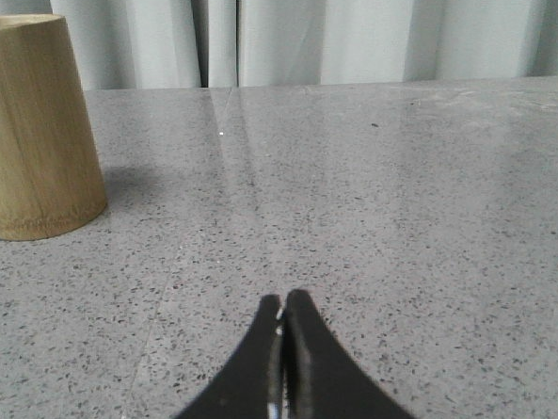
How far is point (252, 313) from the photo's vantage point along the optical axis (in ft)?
0.770

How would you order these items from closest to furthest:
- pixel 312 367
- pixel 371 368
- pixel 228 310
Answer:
pixel 312 367, pixel 371 368, pixel 228 310

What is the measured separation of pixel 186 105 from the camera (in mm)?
575

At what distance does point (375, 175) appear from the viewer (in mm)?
377

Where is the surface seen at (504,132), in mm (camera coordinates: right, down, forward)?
(224, -76, 460)

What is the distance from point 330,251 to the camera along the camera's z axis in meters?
0.281

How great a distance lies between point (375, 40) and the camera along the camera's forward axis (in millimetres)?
646

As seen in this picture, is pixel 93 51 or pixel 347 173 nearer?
pixel 347 173

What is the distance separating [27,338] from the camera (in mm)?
224

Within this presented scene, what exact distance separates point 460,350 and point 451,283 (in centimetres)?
4.9

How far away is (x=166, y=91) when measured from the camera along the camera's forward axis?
0.641 m

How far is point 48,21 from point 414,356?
0.870ft

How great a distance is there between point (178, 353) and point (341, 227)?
0.454 ft

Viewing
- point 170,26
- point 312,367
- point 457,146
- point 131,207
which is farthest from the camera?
point 170,26

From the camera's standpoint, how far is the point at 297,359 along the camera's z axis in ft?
0.275

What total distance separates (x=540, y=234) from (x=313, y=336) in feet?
0.837

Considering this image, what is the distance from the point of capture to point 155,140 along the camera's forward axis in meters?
0.465

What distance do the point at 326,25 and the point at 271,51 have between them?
0.298 feet

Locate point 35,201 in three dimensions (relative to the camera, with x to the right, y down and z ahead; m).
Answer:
(-0.150, -0.005, 0.289)

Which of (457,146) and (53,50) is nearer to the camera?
(53,50)

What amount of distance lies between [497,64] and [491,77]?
0.062ft

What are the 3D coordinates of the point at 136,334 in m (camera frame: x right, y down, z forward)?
(-0.068, 0.060, 0.224)

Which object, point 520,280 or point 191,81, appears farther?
point 191,81
